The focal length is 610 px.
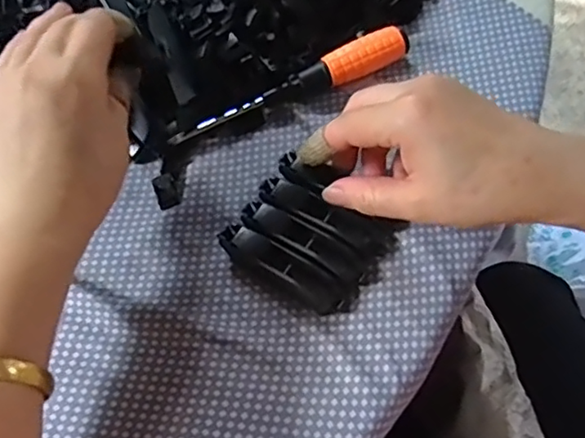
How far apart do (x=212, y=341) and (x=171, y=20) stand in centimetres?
19.7

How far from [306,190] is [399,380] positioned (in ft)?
0.363

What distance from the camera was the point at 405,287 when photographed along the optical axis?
324 millimetres

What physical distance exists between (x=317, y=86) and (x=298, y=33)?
39 millimetres

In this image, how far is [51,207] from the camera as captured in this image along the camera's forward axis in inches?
10.55

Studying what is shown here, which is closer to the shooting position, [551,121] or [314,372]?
[314,372]

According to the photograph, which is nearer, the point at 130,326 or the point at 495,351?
the point at 130,326

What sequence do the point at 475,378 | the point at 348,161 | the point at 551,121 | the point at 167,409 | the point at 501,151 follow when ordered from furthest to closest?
1. the point at 551,121
2. the point at 475,378
3. the point at 348,161
4. the point at 167,409
5. the point at 501,151

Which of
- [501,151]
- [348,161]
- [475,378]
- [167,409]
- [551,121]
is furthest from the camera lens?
[551,121]

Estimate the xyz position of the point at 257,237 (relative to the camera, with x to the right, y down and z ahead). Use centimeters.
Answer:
(-1.9, 1.0, 32.4)

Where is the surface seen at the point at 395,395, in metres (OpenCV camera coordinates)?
(0.051, 0.087, 0.301)

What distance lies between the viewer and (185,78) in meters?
0.364

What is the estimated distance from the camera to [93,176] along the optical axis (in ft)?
0.932

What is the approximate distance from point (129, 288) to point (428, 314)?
16.1 cm

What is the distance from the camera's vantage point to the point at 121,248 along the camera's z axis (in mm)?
341

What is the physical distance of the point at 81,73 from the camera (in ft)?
0.906

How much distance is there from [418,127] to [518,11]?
184 millimetres

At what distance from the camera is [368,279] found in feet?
1.078

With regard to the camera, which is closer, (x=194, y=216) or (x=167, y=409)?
(x=167, y=409)

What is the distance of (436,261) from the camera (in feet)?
1.078

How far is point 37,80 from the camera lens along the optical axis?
27.3 centimetres

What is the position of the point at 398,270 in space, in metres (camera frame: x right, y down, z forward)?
(0.057, 0.028, 0.329)

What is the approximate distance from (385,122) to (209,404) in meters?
0.163
